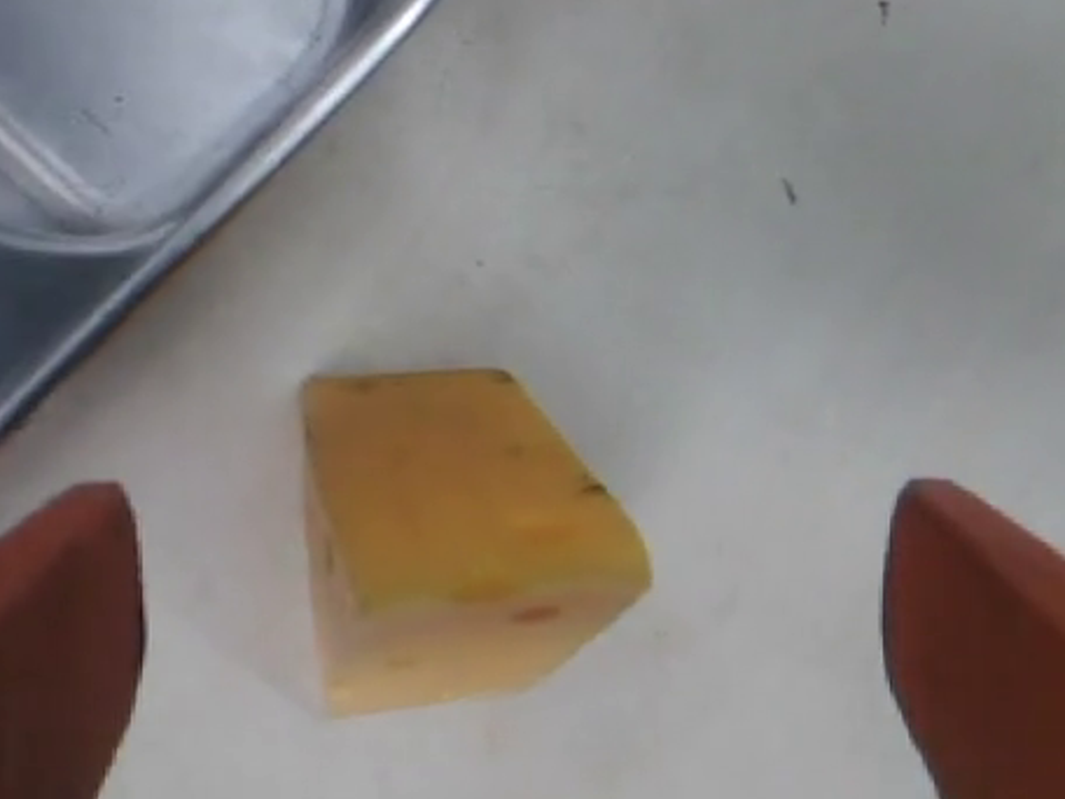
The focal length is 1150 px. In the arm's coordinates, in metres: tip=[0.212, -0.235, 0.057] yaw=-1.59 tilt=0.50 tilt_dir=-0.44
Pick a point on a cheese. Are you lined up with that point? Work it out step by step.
Cheese: at (475, 557)
Spot straight below the gripper: (510, 567)
Error right in the picture ≈ -0.003 m
Error up in the picture ≈ 0.001 m
Picture right, in the arm's axes = (cos(yaw), sin(yaw)) = (cos(-1.59), sin(-1.59)) = (-0.019, -1.000)
Picture up, in the arm's axes = (-sin(yaw), cos(yaw)) = (1.000, -0.019)
Move = error right · picture right + error up · picture up = -0.003 · (-0.019, -1.000) + 0.001 · (1.000, -0.019) = (0.001, 0.003) m
New position = tip + move = (0.212, -0.235) + (0.001, 0.003) = (0.213, -0.232) m
Length of the move = √(0.001² + 0.003²) = 0.003 m
Lined up (within 0.02 m)? 0.003 < 0.02, so yes
